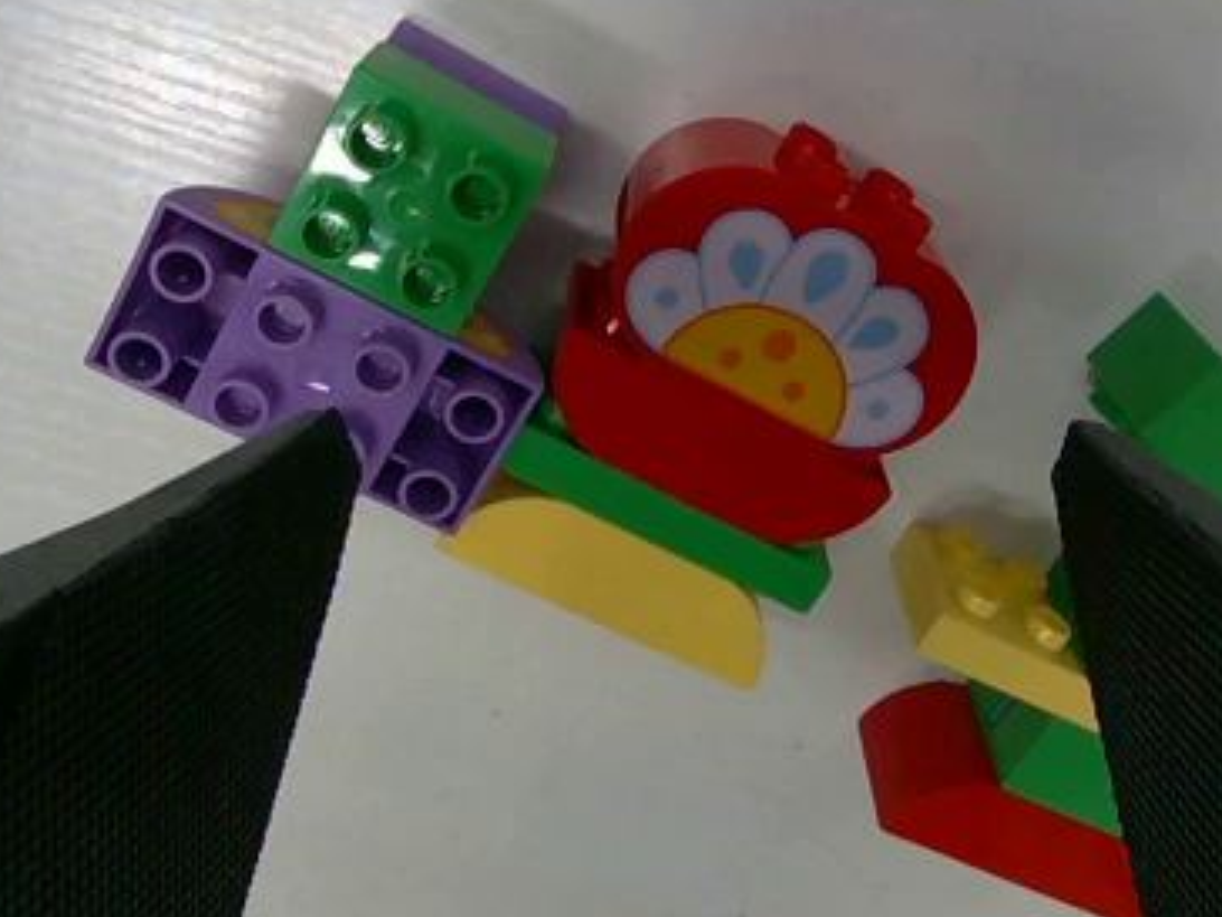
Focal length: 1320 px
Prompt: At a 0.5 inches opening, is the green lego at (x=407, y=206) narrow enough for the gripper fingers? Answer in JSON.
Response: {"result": false}

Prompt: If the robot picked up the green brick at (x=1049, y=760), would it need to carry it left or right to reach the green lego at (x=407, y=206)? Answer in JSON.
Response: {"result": "left"}

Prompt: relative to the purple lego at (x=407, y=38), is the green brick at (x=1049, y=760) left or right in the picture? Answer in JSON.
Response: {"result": "right"}

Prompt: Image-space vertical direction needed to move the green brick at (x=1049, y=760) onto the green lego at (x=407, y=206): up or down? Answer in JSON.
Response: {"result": "up"}

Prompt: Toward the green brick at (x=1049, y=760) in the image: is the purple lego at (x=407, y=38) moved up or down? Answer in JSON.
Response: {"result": "down"}

